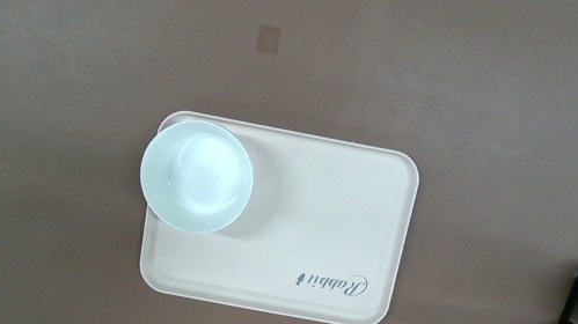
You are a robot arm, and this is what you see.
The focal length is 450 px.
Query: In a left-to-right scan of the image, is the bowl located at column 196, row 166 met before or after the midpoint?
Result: before
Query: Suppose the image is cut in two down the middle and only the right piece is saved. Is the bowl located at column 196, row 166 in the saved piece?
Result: no
